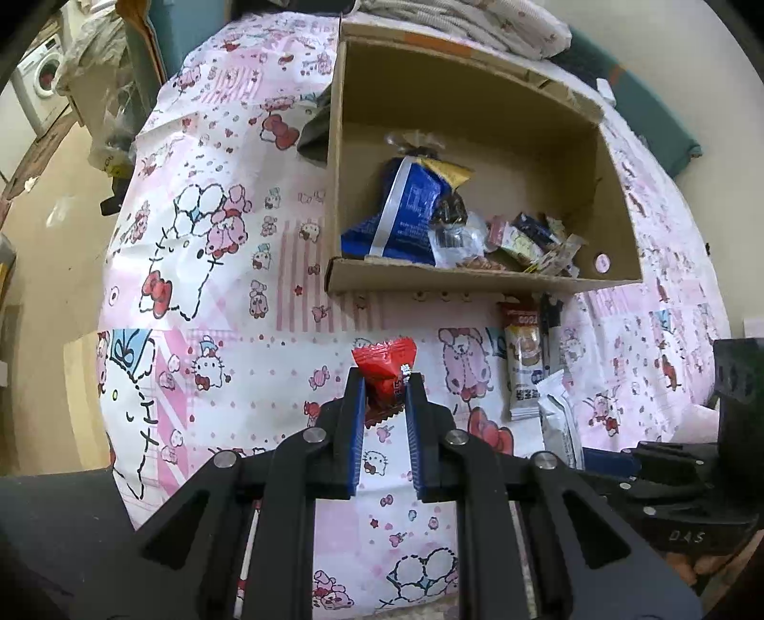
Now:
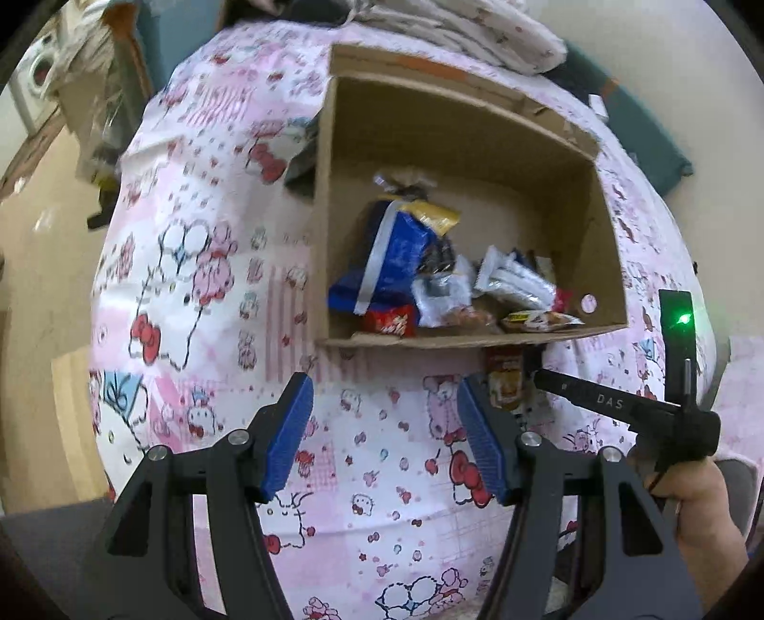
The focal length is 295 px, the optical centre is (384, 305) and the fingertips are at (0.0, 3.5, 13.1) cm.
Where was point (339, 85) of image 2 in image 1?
[348, 48]
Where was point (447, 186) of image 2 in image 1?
[458, 150]
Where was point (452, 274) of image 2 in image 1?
[464, 227]
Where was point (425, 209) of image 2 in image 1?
[437, 164]
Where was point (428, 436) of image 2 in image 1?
[445, 390]
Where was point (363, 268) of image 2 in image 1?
[378, 214]
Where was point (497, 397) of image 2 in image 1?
[515, 351]
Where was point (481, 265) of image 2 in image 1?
[493, 222]
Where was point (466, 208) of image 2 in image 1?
[477, 167]
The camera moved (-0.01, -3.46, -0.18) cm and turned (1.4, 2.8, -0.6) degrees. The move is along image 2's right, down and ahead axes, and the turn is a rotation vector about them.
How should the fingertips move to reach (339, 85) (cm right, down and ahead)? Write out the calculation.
Same point in image 1: (348, 48)
Lens distortion: too large to triangulate
Depth by eye ≈ 16.5 cm
Right of the camera ≈ -3.2 cm
Down from the camera ≈ -15.7 cm
Offset = (right, down, depth) - fingertips = (-3.2, -15.7, 16.5) - (0.0, 3.5, 13.1) = (-3.2, -19.2, 3.4) cm
Would closing now pinch that exact spot? no
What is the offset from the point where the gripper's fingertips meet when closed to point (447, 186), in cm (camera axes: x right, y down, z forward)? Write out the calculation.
Same point in image 1: (458, 150)
Lens distortion: too large to triangulate
Depth by eye ≈ 28.5 cm
Right of the camera ≈ 6.6 cm
Down from the camera ≈ -12.5 cm
Offset = (right, down, depth) - fingertips = (6.6, -12.5, 28.5) - (0.0, 3.5, 13.1) = (6.6, -16.0, 15.4) cm
Would closing now pinch that exact spot? no
